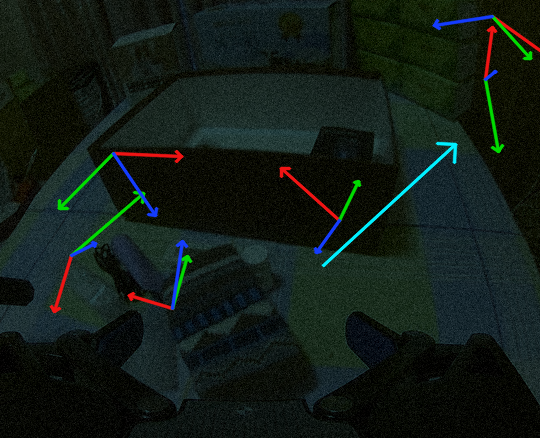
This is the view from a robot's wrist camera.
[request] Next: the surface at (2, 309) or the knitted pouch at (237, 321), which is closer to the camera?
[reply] the knitted pouch at (237, 321)
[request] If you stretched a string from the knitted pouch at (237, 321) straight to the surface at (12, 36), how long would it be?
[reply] ~210.5 cm
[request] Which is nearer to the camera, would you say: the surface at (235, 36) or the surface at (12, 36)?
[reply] the surface at (235, 36)
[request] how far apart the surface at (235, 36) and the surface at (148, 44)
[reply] ~17.4 cm
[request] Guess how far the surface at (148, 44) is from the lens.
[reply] ~51.7 cm
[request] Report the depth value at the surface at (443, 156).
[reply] ~44.2 cm
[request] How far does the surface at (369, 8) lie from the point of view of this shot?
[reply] ~51.6 cm
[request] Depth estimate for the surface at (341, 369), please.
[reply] ~24.3 cm
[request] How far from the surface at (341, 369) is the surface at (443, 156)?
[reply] ~37.4 cm
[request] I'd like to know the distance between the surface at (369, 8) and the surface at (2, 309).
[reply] ~83.3 cm
